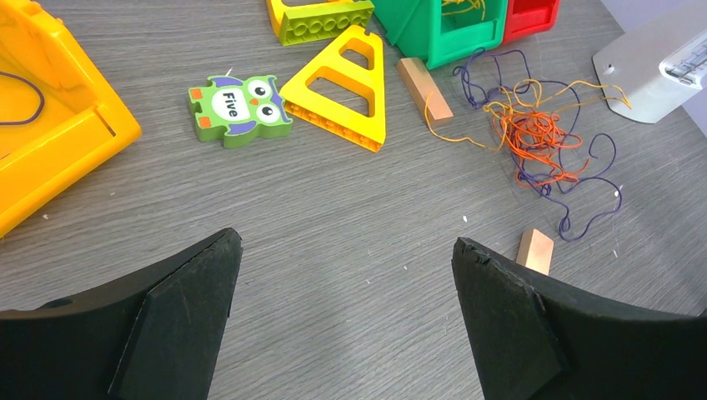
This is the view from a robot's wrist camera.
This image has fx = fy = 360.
**To slide the green owl tile located at x=237, y=106 horizontally in the image until it touches the small wooden block located at x=413, y=72, which way does the green owl tile located at x=237, y=106 move, right or left?**
right

**If motion from the green owl tile located at x=237, y=106's position to the small wooden block located at x=413, y=72's position continued one more equal step, would it end up to the left or right of the small wooden block located at x=413, y=72?**
right

**If you guide a person sharing the camera's view toward the orange bin located at x=84, y=127 by clock directions, with 12 straight ahead, is it closer to 3 o'clock or 9 o'clock?**
9 o'clock

